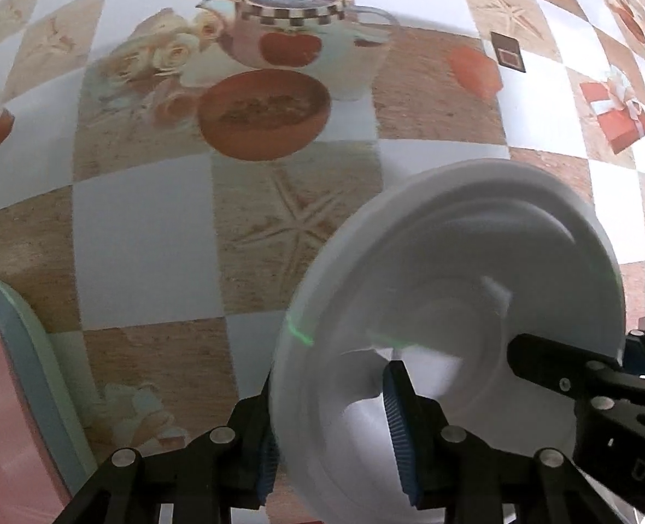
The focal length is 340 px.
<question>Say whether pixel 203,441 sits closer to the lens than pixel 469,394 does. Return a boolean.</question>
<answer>True</answer>
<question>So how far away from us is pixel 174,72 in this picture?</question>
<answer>Around 13.7 cm.</answer>
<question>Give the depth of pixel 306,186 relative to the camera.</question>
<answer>Around 14.5 cm.</answer>
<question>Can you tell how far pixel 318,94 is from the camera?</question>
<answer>Around 14.5 cm.</answer>
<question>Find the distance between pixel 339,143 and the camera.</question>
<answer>Around 14.6 cm.</answer>
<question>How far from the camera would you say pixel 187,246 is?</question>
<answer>Around 13.9 cm.</answer>
